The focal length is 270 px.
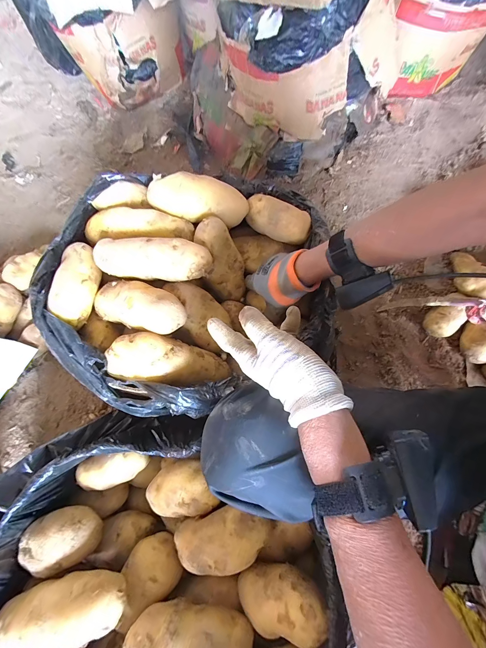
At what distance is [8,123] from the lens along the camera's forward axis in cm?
116.4

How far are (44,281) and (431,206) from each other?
0.498 m

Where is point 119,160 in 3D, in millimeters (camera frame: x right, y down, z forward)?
(-437, -574, 1041)

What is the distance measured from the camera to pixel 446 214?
0.253 m

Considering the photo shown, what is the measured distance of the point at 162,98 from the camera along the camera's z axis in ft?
3.657

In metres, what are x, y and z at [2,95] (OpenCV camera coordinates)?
(-0.979, -0.925, 1.244)

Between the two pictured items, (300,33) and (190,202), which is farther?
(300,33)

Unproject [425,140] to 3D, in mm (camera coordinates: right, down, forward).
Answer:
(600, -587, 889)

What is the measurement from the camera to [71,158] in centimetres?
104.1

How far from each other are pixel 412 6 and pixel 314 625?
4.220 ft

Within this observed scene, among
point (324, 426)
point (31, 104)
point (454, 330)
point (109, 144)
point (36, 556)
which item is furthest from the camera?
point (31, 104)

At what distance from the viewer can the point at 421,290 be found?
0.688m

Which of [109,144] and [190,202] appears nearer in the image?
[190,202]

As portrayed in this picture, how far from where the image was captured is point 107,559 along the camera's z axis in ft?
1.286

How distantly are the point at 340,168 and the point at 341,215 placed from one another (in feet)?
0.576

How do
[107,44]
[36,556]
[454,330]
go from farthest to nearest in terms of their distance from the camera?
1. [107,44]
2. [454,330]
3. [36,556]

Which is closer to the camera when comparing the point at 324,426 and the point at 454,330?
the point at 324,426

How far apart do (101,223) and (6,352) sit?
0.446m

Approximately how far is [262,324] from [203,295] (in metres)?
0.215

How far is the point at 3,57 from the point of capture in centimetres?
133.4

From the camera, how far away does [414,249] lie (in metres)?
0.292

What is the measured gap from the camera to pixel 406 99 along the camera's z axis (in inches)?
37.36

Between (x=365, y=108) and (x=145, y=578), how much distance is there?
1.181m
